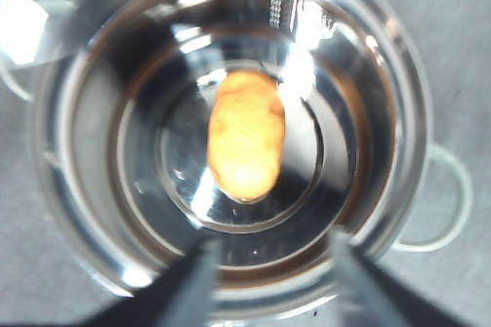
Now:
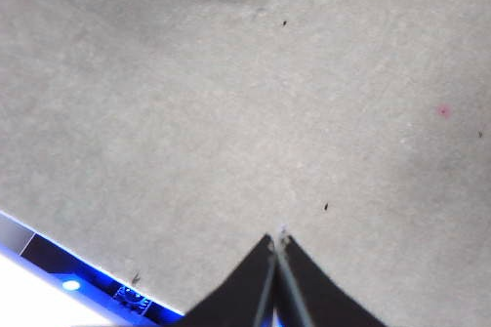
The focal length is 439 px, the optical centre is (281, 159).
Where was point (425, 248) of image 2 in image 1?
out of view
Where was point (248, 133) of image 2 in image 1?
out of view
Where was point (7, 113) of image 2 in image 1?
out of view
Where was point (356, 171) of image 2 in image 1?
out of view
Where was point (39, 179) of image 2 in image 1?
out of view
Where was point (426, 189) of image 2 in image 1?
out of view
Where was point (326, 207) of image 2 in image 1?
out of view
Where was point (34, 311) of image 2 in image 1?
out of view
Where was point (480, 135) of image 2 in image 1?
out of view
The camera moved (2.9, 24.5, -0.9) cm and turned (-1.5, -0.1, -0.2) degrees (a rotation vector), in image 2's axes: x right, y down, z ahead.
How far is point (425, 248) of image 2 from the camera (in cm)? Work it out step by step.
Match in image 1: out of view, so can't triangulate
Depth by eye ≈ 36.7 cm
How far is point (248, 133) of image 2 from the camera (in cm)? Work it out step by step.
Match in image 1: out of view, so can't triangulate
Depth by eye ≈ 37.6 cm
